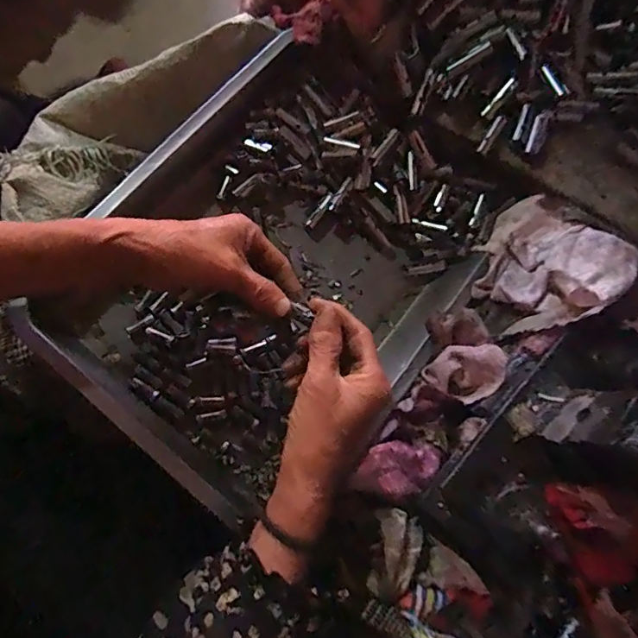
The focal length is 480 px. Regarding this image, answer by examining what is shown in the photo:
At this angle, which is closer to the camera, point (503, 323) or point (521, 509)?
point (521, 509)

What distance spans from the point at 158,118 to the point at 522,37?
1.090 feet

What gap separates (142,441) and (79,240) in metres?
0.160

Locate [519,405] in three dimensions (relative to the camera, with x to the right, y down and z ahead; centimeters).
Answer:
(14.2, 6.1, 38.6)

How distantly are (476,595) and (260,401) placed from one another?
21.0cm

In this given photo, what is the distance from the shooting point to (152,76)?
42.0cm

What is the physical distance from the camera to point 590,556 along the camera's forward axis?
349 mm

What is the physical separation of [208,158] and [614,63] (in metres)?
0.358

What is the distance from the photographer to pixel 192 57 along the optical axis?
0.419 m

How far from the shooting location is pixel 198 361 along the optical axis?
1.308 feet

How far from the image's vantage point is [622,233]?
16.92 inches

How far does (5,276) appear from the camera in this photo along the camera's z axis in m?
0.287

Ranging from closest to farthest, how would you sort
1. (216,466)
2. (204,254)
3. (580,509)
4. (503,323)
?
(204,254) < (580,509) < (216,466) < (503,323)

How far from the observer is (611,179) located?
0.437 m

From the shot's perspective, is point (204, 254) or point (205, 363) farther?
point (205, 363)

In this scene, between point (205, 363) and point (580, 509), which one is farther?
point (205, 363)

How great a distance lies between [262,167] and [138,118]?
137 millimetres

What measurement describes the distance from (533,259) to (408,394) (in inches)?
6.16

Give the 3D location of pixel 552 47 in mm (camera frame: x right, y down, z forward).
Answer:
(195, -233, 428)

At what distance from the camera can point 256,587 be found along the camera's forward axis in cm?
30.2

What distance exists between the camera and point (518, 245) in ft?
1.458

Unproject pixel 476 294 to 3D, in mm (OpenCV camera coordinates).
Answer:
(130, -23, 438)

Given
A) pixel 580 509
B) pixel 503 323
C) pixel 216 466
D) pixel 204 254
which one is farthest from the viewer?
pixel 503 323
